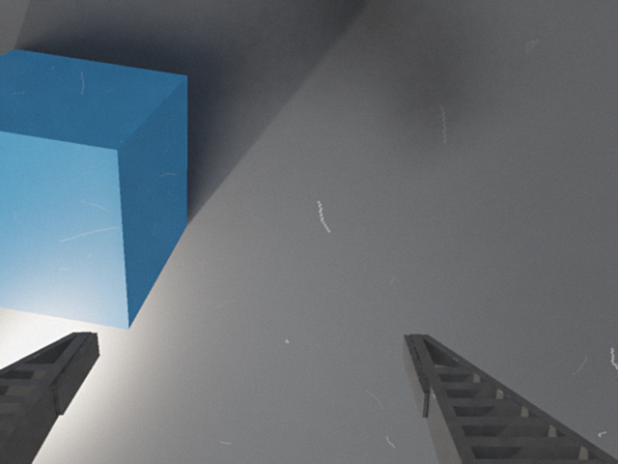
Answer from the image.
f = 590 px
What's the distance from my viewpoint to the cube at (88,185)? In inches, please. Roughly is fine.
5 in
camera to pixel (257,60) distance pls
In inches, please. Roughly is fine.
6 in
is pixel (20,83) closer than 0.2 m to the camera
yes
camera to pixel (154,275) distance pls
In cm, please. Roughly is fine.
16 cm
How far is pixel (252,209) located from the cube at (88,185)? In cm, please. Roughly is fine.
6 cm
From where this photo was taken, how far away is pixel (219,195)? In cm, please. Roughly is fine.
18 cm
